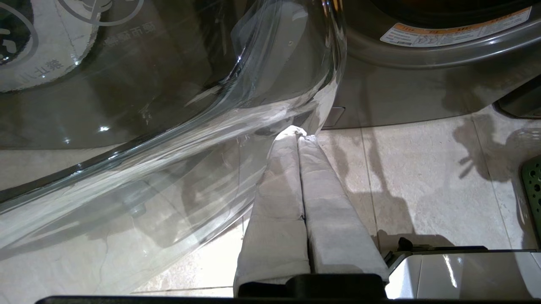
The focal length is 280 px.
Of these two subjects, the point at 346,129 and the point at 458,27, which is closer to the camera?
the point at 458,27

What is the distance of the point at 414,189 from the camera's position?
28.03 inches

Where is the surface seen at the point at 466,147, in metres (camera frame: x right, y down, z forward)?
(0.551, -0.025, 0.750)

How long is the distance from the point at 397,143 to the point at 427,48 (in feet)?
1.065

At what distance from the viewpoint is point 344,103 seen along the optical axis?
0.601m

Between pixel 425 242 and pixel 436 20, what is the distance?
51.1 centimetres

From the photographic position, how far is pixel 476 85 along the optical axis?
586 mm

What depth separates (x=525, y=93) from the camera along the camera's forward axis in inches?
26.90

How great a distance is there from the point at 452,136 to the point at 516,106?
0.177m

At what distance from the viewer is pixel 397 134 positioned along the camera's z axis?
759 millimetres

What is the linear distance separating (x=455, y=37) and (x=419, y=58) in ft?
0.212

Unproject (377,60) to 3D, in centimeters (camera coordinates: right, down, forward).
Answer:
(18.6, -16.4, 46.4)

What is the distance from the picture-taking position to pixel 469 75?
532 millimetres

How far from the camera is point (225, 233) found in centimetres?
67.8

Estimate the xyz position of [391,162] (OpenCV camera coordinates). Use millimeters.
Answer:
(332, 17, 735)

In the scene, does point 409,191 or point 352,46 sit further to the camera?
point 409,191

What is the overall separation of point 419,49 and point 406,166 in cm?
35.2

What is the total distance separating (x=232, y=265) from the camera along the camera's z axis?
0.657 meters

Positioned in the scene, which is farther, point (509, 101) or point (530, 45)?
point (509, 101)

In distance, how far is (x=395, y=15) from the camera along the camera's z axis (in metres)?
0.406

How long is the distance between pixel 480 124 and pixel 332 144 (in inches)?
17.29
